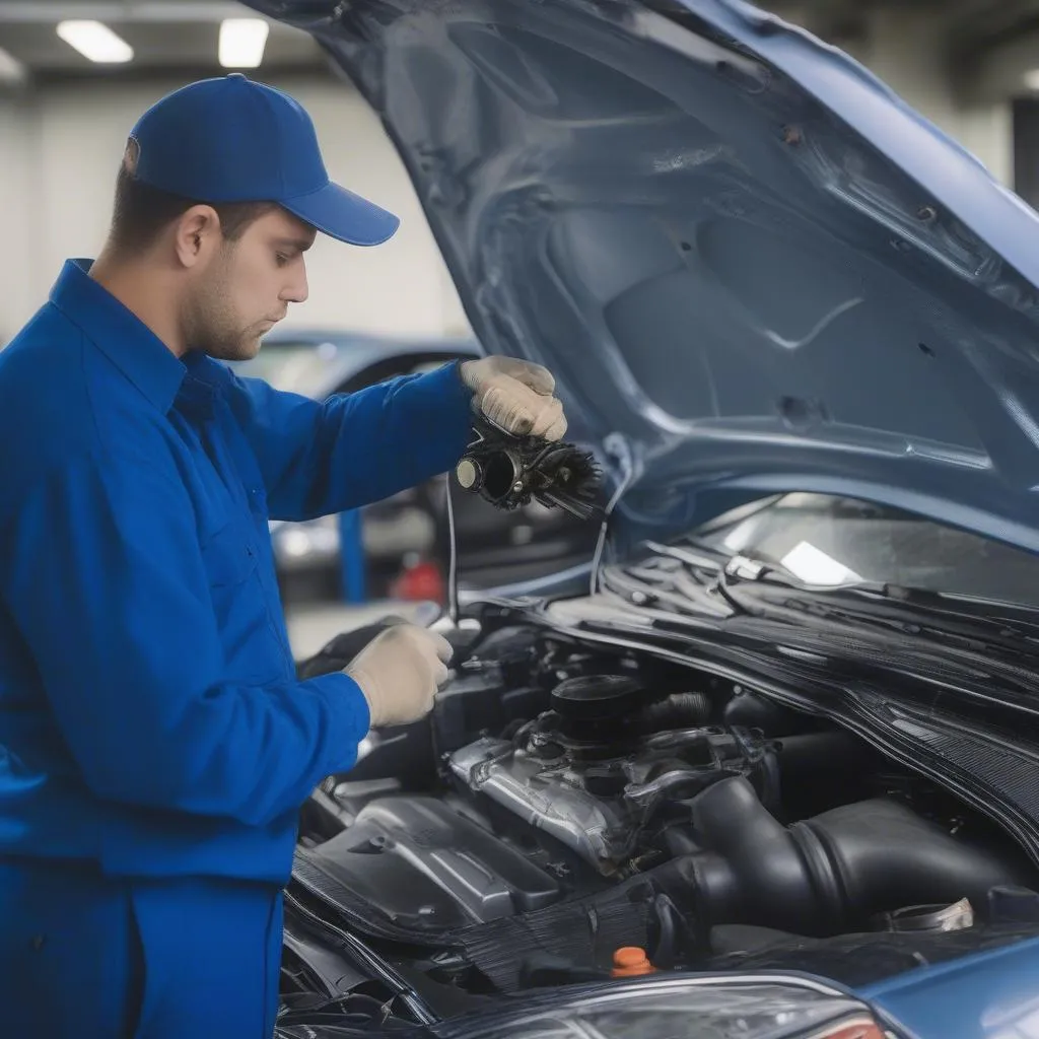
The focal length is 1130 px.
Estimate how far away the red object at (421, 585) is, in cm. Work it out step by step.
Endpoints: (390, 590), (445, 590)
Real size ≈ 27.4 cm
Apparent size = 445 - 390 = 55 px
Depth = focal length · real size / apparent size = 1130 · 27.4 / 55 = 562.9 cm
